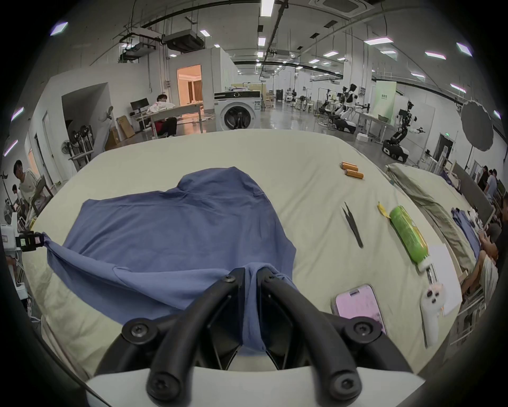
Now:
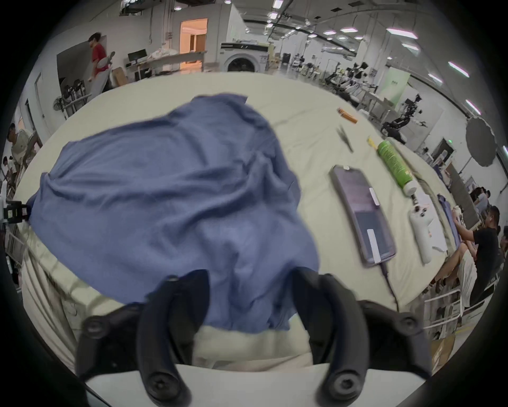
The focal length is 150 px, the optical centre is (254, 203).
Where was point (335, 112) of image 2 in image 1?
[338, 171]
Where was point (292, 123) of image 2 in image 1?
[290, 226]
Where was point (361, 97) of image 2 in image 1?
[356, 120]
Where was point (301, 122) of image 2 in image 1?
[301, 217]
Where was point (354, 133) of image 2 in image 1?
[363, 202]
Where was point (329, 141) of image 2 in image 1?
[334, 242]
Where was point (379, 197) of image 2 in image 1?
[387, 303]
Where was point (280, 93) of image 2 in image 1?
[276, 162]
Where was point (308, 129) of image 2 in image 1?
[309, 231]
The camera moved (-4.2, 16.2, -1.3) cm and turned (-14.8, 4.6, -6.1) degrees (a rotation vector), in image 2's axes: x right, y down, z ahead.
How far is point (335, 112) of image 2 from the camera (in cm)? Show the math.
Match in image 1: (338, 171)
Lens distortion: too large to triangulate
Depth by eye ≈ 47.2 cm
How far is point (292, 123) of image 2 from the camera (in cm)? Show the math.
Match in image 1: (290, 226)
Lens distortion: too large to triangulate
Depth by eye ≈ 31.4 cm
